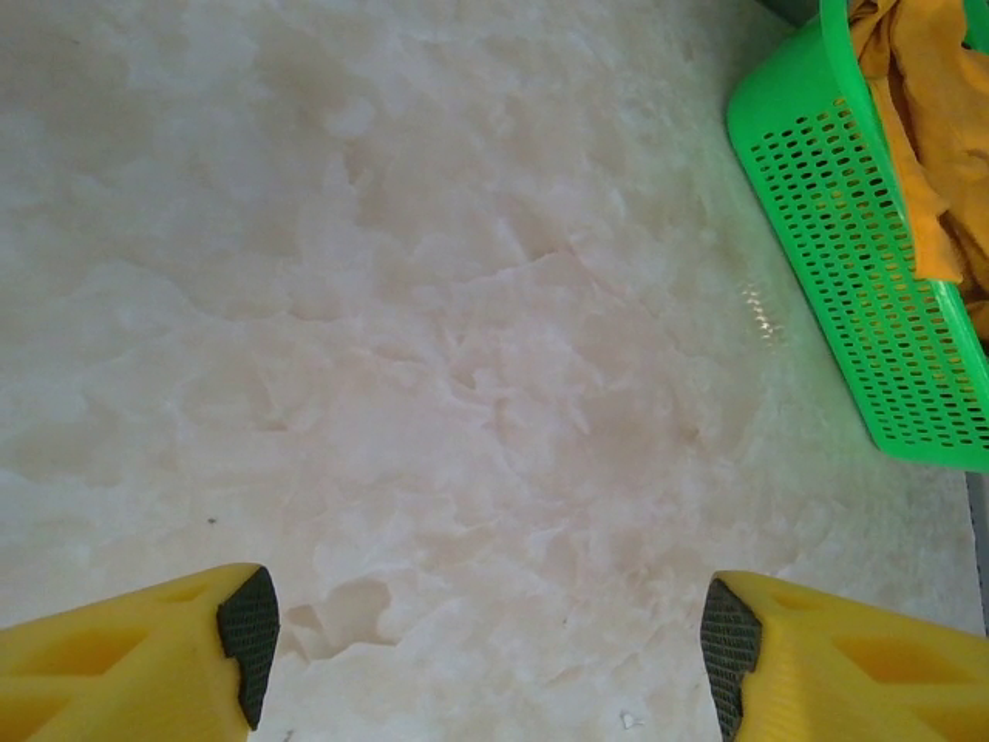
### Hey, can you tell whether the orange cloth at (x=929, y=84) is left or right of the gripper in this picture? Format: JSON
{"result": "right"}

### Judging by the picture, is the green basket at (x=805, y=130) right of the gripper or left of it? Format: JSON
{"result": "right"}

